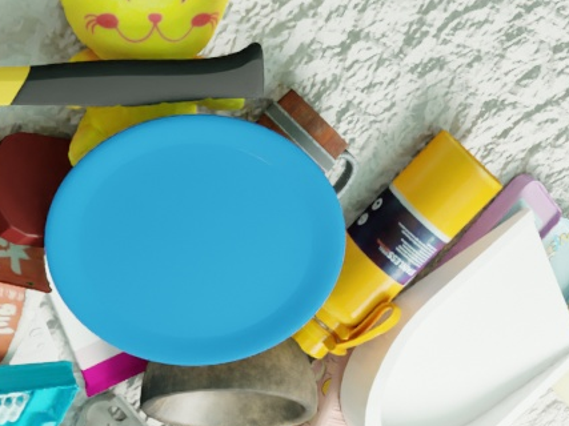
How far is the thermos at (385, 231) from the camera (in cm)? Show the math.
Edges: (469, 151), (307, 354)
True span across the line of sight ≈ 23.8 cm
Apparent span = √((469 - 307)² + (354 - 151)²) = 260 px
Focal length ≈ 1220 px
Distance = focal length · true span / apparent span = 1220 · 23.8 / 260 = 111.7 cm
